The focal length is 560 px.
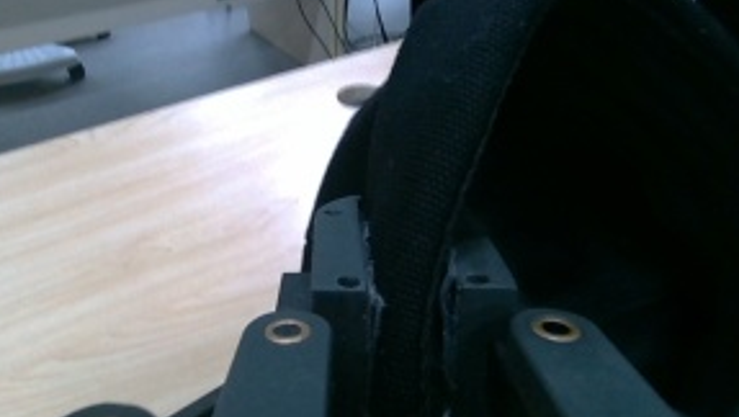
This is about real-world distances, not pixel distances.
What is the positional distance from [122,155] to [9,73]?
146.4cm

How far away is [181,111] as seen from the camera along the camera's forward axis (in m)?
0.502

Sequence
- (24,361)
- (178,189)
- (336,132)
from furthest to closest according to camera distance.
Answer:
1. (336,132)
2. (178,189)
3. (24,361)

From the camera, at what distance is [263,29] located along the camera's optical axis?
2040 mm

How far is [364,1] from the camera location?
5.665 ft

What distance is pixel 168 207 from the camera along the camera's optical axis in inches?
15.66

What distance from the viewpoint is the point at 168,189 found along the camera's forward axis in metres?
0.414

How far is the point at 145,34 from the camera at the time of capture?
2.043 m

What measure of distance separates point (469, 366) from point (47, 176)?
0.433m

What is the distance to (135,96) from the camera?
167.3 cm

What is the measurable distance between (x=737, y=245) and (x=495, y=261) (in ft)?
0.251

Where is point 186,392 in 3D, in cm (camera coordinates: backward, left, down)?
(-28.3, 9.5, 9.5)

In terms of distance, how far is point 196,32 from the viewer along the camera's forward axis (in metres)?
2.074

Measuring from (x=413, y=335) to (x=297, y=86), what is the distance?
492 mm

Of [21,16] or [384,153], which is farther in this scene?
[21,16]

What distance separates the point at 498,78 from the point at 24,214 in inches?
15.86

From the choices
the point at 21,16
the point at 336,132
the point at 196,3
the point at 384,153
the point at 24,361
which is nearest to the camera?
the point at 384,153

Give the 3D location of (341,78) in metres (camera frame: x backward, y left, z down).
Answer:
(-0.565, 0.030, -0.131)

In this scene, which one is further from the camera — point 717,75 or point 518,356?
point 717,75

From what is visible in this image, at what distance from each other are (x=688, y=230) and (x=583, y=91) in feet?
0.155

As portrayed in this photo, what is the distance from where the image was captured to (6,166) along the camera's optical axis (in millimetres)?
428

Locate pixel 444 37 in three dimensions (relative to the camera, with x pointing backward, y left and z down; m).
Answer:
(-0.090, -0.012, -0.027)

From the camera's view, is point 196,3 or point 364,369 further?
point 196,3
